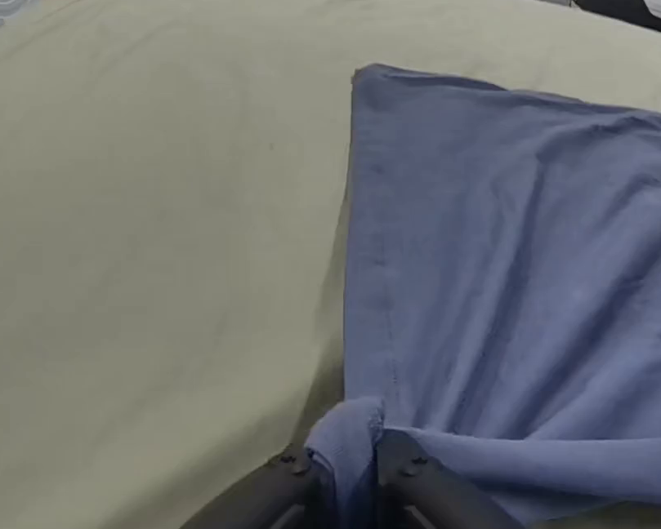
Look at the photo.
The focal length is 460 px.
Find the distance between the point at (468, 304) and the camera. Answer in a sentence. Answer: It's 9.0 inches away.
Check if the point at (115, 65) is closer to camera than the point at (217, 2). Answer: yes
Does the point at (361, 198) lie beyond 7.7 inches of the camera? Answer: yes
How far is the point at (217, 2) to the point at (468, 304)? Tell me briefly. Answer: 25.6 inches
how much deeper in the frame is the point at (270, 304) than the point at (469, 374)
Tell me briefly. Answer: Approximately 1.7 inches.
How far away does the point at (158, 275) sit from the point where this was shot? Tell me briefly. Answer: Roughly 9.9 inches from the viewpoint.
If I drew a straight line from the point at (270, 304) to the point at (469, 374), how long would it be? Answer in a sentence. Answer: It's about 4.1 inches.
